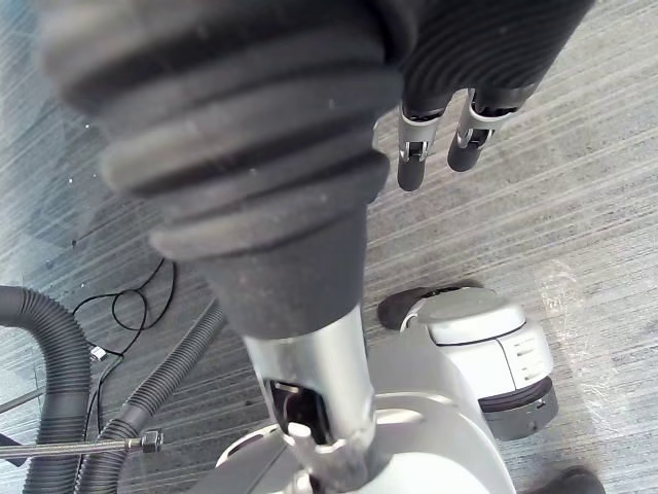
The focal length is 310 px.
how much farther is pixel (x=538, y=234) compared to pixel (x=195, y=54)
Give it in millimetres. Roughly is fine. Just the number. Answer: 485
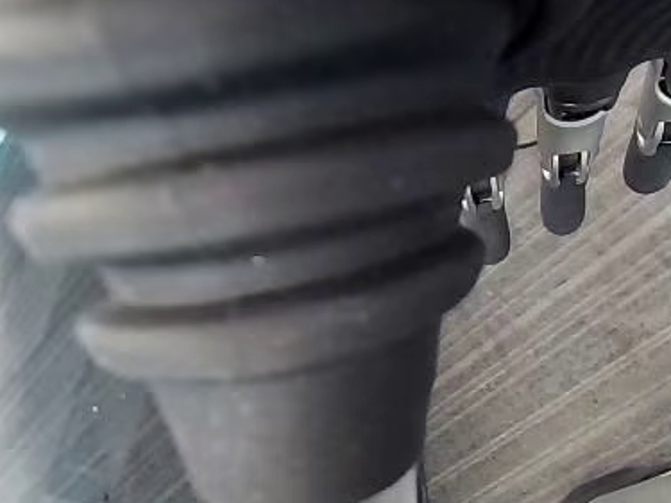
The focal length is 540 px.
how much farther is pixel (x=457, y=348) compared to pixel (x=584, y=416)
Give it in millimetres. Roughly is fine. Just the number. Answer: 115
